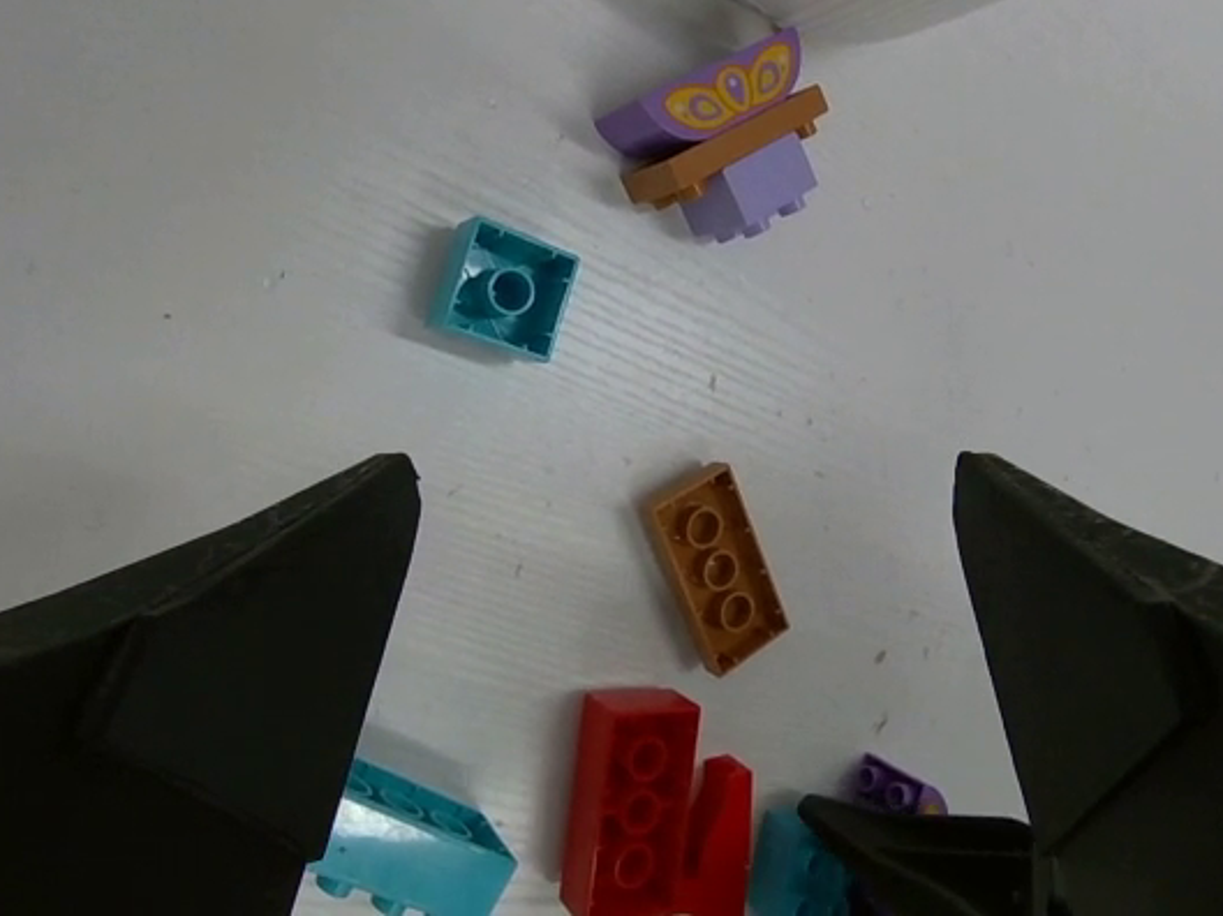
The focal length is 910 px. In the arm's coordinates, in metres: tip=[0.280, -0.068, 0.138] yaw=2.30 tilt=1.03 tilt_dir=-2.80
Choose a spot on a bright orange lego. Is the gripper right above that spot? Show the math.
Bright orange lego: at (703, 540)
Going straight down, the gripper lands at: (451, 441)
Error right in the image ≈ 0.079 m
Error up in the image ≈ -0.035 m
Image right, in the arm's axes = (cos(yaw), sin(yaw)) = (cos(2.30), sin(2.30)) = (-0.666, 0.746)
Image up, in the arm's axes = (-sin(yaw), cos(yaw)) = (-0.746, -0.666)
Move = error right × image right + error up × image up = 0.079 × (-0.666, 0.746) + (-0.035) × (-0.746, -0.666) = (-0.027, 0.082) m
New position = tip + move = (0.280, -0.068) + (-0.027, 0.082) = (0.253, 0.014) m
Distance to move = √((-0.027)² + 0.082²) = 0.086 m
Lined up (within 0.02 m)? 0.086 ≥ 0.02, so no
